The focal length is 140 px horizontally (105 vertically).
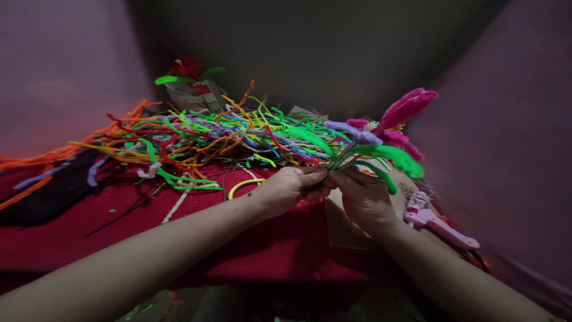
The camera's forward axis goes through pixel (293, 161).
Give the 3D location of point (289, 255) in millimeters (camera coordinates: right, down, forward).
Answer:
(-6, 174, 197)

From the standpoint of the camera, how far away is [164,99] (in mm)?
417

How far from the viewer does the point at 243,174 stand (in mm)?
303

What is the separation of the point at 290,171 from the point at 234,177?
0.506 ft

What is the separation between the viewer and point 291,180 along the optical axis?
17.1 cm

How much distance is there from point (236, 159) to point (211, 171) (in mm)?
59

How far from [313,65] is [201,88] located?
488 mm

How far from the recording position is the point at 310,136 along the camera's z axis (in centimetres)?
19.3

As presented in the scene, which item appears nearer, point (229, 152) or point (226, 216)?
point (226, 216)

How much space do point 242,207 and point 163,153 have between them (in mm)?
203

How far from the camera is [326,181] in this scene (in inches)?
7.72

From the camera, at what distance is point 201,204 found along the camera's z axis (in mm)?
236

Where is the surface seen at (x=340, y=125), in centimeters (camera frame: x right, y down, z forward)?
(4.9, -5.0, 14.9)

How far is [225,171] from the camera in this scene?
29.5cm

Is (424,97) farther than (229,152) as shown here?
No

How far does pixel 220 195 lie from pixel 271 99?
45.2 centimetres

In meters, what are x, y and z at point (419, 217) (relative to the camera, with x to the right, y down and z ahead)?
(0.234, 0.139, 0.263)

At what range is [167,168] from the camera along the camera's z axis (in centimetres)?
26.8

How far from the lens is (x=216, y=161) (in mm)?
317

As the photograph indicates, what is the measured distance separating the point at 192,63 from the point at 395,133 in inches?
21.61
